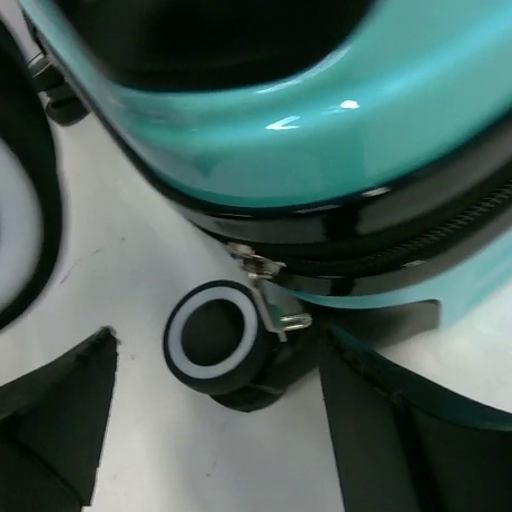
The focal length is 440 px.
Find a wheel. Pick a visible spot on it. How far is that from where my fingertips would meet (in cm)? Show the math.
Where the fingertips would meet: pixel (214, 339), depth: about 14.9 cm
Wheel: pixel (218, 345), depth: about 19.7 cm
Forward = object depth - fingertip depth = 19.7 - 14.9 = 4.8 cm
Right of the fingertips: about 0.1 cm
Down from the fingertips: about 1.1 cm
Distance = sqrt(forward^2 + right^2 + down^2) = sqrt(4.8^2 + 0.1^2 + 1.1^2) = 4.9 cm
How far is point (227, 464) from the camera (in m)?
0.218
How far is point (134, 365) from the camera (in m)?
0.267
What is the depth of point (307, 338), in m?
0.192
